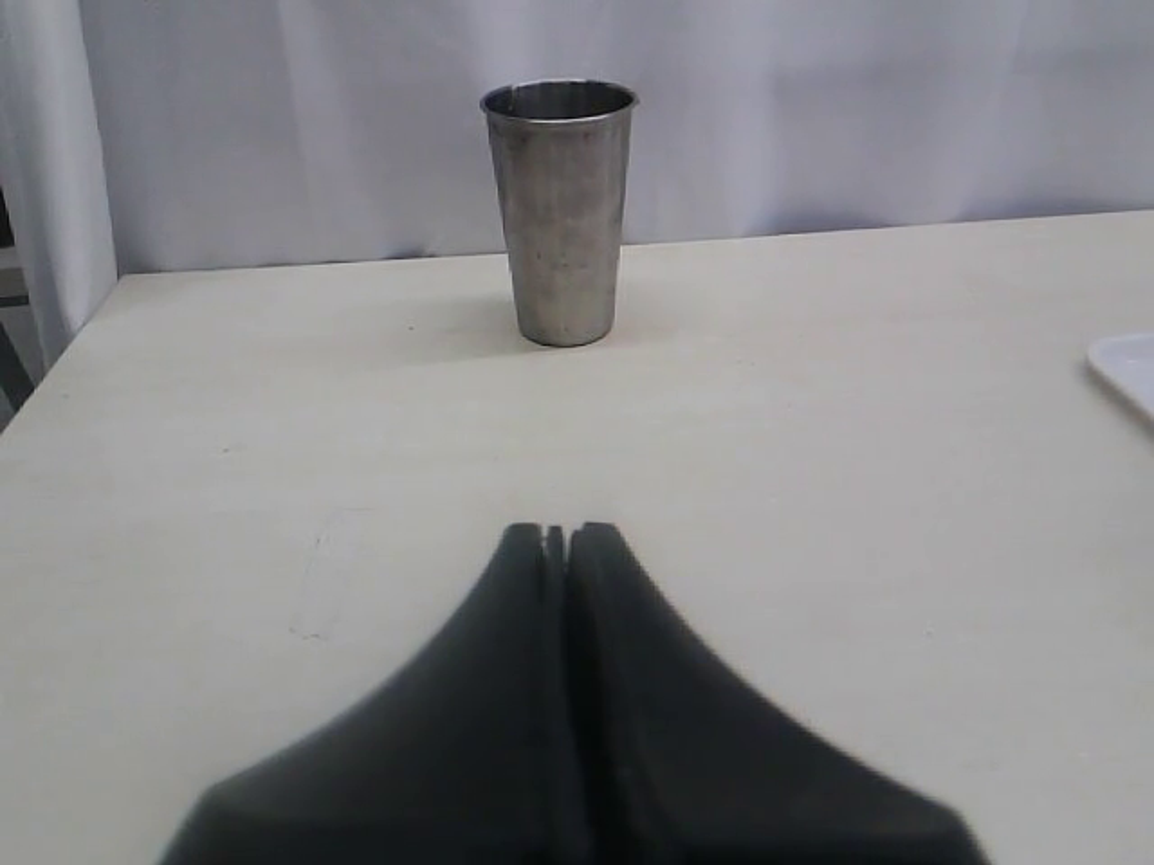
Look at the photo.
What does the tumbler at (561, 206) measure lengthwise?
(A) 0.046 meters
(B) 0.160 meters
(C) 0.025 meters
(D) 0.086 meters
B
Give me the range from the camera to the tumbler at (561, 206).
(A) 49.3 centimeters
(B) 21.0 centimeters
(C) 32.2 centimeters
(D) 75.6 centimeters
A
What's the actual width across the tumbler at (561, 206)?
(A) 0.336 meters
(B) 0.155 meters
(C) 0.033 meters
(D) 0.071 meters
D
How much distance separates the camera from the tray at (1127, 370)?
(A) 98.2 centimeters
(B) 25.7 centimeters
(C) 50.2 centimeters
C
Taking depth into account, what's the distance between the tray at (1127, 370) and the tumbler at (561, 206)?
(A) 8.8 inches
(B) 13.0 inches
B
